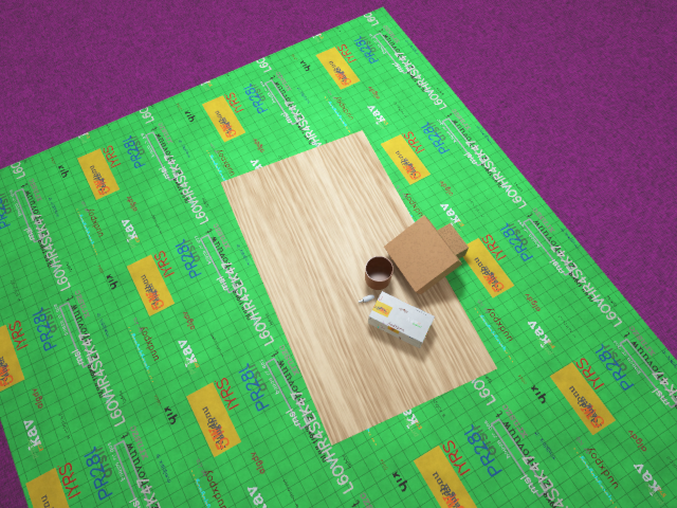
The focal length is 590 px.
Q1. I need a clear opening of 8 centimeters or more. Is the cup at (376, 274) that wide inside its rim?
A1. nope

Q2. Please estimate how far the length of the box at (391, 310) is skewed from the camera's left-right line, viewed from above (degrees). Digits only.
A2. 28

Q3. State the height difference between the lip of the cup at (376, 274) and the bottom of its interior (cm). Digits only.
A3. 5

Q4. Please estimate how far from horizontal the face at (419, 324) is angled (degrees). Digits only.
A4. 0

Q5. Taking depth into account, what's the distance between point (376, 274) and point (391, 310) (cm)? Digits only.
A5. 10

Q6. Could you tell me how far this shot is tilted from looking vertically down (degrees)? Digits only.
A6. 25

